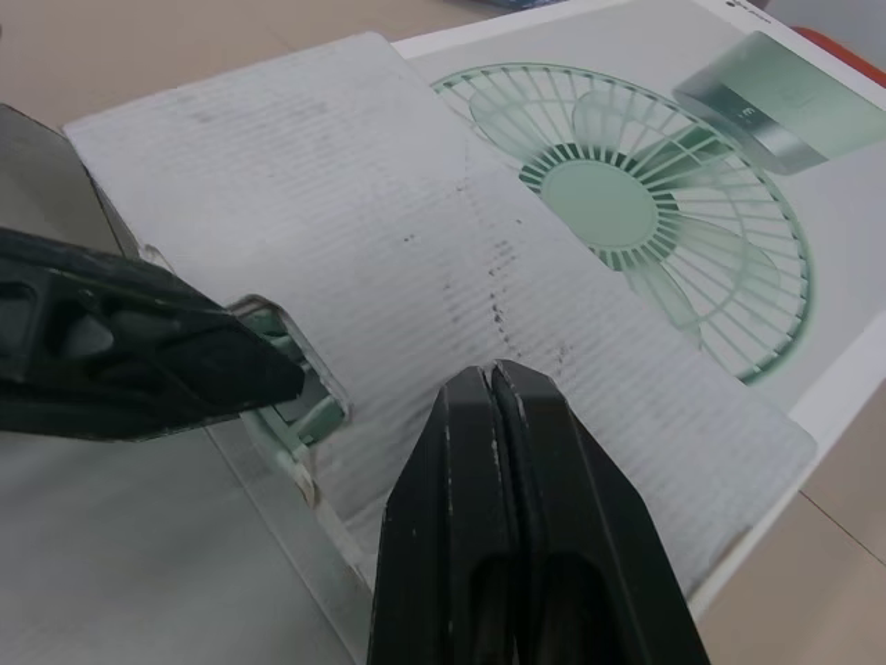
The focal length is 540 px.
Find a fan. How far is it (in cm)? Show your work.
Position in the image: (659, 193)
Endpoints: (521, 64), (802, 327)
Size in the image = √((802 - 521)² + (327 - 64)²) = 385 px
True size ≈ 10.4 cm
Distance = focal length · true size / size in the image = 540 · 10.4 / 385 = 14.6 cm
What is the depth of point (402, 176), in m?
0.126
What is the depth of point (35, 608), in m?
0.130
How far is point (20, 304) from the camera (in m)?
0.067
